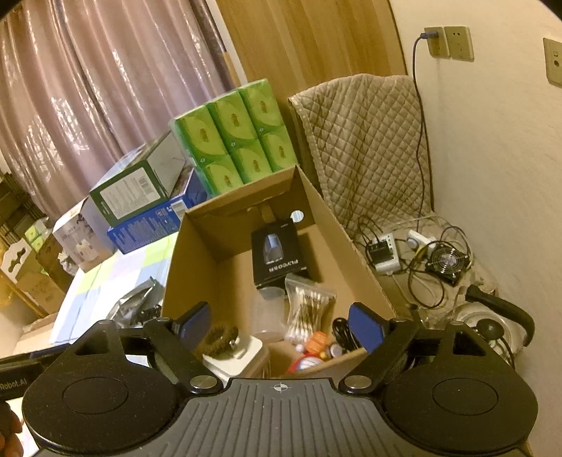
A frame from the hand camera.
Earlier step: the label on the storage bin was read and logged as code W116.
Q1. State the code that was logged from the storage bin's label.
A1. The code logged from the storage bin's label was W116.

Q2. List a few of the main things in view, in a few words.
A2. cardboard box, green packs, curtain, power strip, wall outlets

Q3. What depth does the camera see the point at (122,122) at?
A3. Approximately 1.288 m

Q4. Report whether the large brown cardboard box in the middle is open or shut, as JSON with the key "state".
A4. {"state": "open"}

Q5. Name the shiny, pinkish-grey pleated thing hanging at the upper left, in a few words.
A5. a curtain

